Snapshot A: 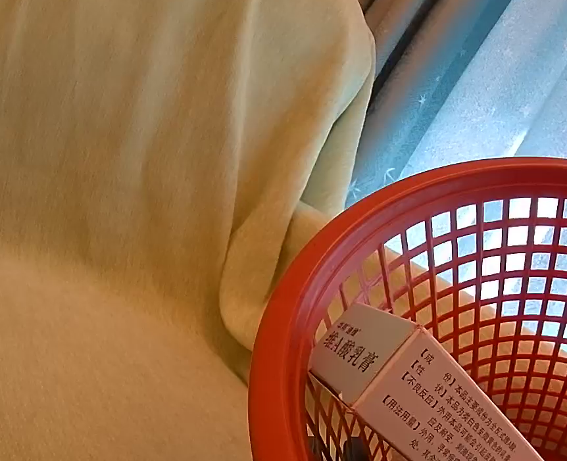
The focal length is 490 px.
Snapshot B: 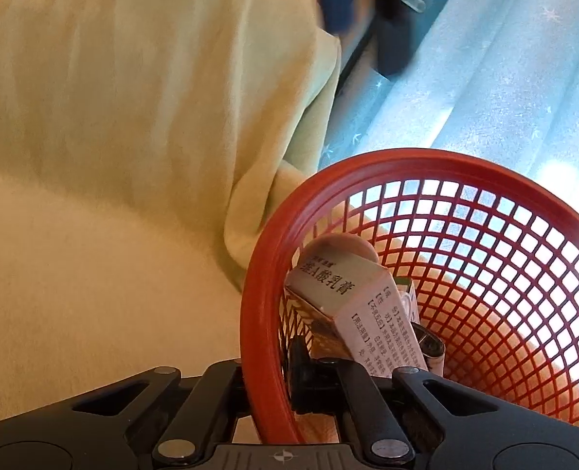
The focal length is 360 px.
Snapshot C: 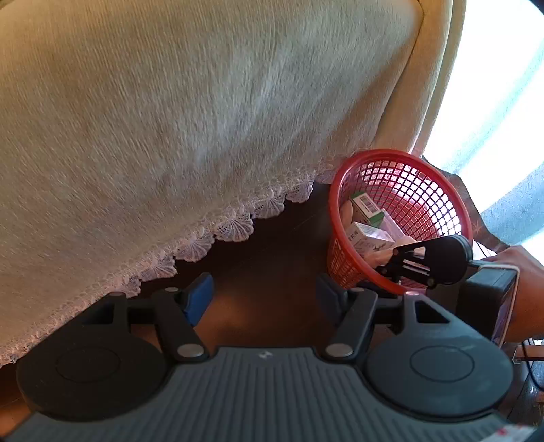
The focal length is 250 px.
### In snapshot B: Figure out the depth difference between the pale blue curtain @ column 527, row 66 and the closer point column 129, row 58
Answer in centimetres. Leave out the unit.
5.9

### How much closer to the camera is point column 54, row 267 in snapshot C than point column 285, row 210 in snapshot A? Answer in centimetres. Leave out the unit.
32.9

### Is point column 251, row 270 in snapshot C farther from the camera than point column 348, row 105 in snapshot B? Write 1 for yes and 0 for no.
0

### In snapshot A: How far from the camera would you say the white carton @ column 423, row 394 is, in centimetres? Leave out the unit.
12.3

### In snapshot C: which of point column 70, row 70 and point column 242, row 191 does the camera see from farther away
point column 242, row 191

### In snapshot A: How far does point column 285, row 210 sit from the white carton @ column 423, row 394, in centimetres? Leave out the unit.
36.8

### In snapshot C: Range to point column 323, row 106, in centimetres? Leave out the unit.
22.8

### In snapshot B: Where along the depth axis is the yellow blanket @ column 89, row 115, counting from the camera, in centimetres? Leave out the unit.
36.6

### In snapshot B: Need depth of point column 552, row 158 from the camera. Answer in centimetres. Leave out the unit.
39.4

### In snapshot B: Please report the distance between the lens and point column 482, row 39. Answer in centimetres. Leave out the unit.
44.3

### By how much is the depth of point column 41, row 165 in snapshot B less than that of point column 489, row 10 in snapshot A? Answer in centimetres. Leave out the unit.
22.2

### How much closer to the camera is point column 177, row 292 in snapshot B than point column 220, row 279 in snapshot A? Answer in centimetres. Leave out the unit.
11.6

